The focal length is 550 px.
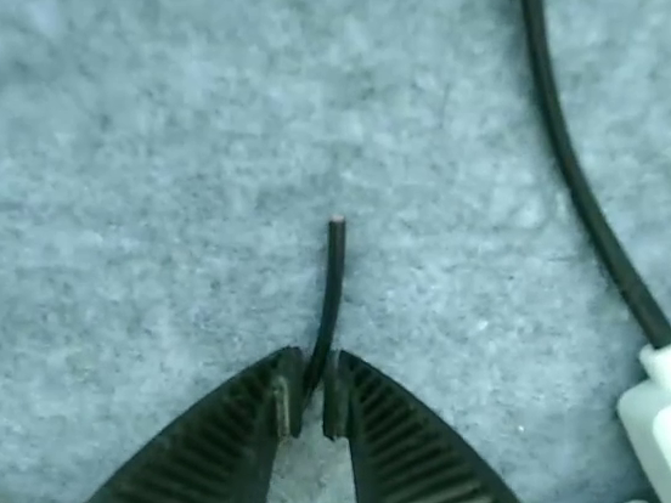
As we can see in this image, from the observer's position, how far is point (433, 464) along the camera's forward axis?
8.9 cm

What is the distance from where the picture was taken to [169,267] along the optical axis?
0.113m

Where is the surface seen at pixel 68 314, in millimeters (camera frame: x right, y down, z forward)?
(-57, 13, 117)

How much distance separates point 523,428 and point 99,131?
10.9 centimetres

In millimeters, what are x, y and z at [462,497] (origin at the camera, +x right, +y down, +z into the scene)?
(19, 37, 82)

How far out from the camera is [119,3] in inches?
3.90

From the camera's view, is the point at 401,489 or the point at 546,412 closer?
the point at 401,489

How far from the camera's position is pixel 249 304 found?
0.115m

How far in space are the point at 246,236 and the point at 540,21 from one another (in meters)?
0.067

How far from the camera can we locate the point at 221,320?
11.7 centimetres

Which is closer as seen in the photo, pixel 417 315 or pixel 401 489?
pixel 401 489

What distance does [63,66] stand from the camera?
0.102m

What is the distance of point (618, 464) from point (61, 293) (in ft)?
0.425

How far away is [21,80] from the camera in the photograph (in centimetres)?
10.3

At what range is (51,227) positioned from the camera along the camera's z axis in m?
0.112

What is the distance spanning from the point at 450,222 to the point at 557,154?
0.077ft

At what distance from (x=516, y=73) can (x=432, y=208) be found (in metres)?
0.029

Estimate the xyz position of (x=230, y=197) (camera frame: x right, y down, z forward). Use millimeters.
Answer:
(-21, -11, 109)

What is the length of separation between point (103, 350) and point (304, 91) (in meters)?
0.070

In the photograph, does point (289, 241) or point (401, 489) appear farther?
point (289, 241)

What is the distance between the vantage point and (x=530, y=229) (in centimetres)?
11.0
